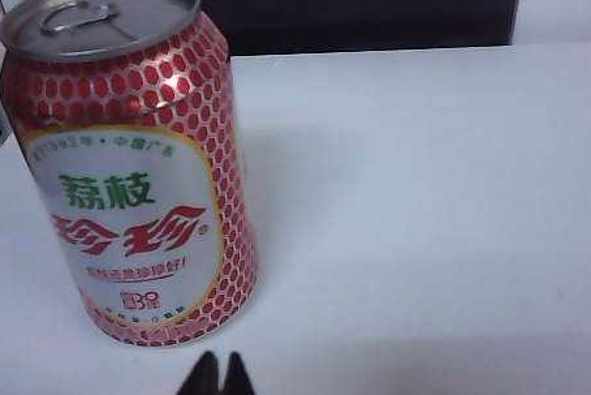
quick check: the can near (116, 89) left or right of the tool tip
left
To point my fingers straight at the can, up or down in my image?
up
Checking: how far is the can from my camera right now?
14.7cm
